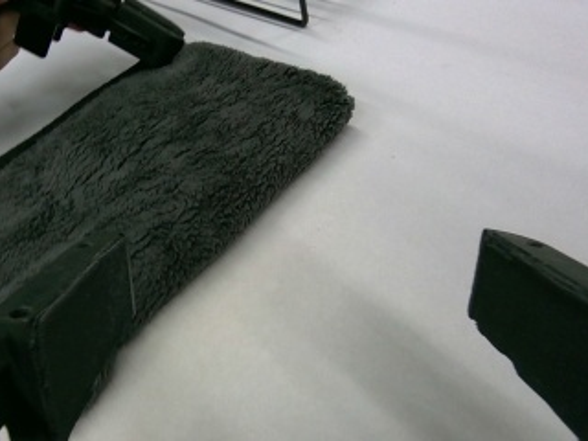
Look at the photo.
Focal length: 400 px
- please estimate depth for pixel column 359, row 138
- 20.1 centimetres.
- Which is nearest the camera out of pixel column 443, row 221 and pixel column 276, row 421?
- Pixel column 276, row 421.
- So how far away from us is pixel column 471, row 388 in this picture?
- 13.1 centimetres.
- how far away is pixel column 519, row 316 from the camera in this shot
- 8.4 centimetres.
- Give the 3D distance separating pixel column 359, row 138 and pixel column 471, row 388.
- 12.0 centimetres.
- What depth does the camera see pixel column 517, row 180 at?
- 17.3 centimetres.
- Camera distance of pixel column 289, row 188?
- 18.9 centimetres.
